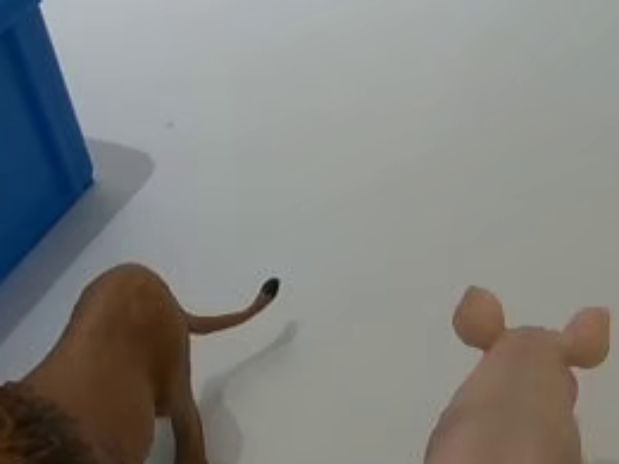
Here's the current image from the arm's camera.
How distant is the brown lion doll near (x=44, y=455) from the point at (x=134, y=46)? Answer in a sentence. -> The distance from the point at (x=134, y=46) to the brown lion doll near (x=44, y=455) is 0.267m.
Can you tell how far the brown lion doll near (x=44, y=455) is from the camera? Answer in a sentence. -> The distance between the lens and the brown lion doll near (x=44, y=455) is 0.148m.
Would you say the point at (x=134, y=46) is behind the point at (x=546, y=84), depth-wise, from the camera's view? -> Yes.
Which is closer: the point at (x=289, y=129), the point at (x=334, y=362)? Answer in a sentence. -> Of the point at (x=289, y=129) and the point at (x=334, y=362), the camera is closer to the point at (x=334, y=362).
